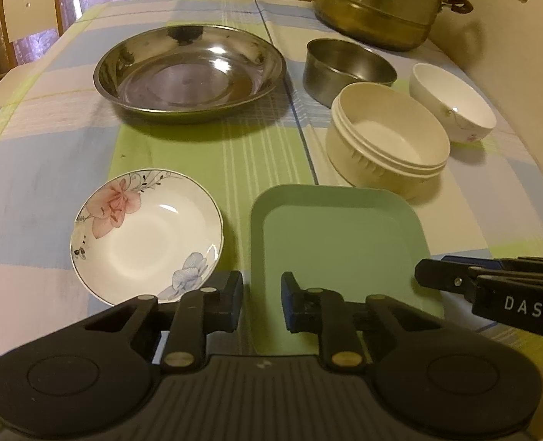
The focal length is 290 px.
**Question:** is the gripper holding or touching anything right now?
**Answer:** it doesn't clearly hold anything, though the black jaws overlap the edge of the green tray in view so i can't tell if they're touching it.

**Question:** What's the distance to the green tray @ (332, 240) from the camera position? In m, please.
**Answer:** It's 0.206 m away.

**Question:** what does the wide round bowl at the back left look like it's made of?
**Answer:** shiny metal, probably steel

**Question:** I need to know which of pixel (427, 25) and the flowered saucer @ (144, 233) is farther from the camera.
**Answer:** Pixel (427, 25), by depth.

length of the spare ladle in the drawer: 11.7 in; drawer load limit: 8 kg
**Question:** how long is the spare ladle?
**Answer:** 11.7 in

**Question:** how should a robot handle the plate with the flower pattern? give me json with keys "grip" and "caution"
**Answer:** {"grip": "pinch the rim gently and keep it level", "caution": "it may be breakable, so don't squeeze hard or drop it"}

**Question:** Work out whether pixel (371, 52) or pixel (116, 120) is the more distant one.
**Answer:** Pixel (371, 52) is more distant.

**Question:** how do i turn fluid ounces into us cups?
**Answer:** divide the number of us fluid ounces by 8 to get us cups.

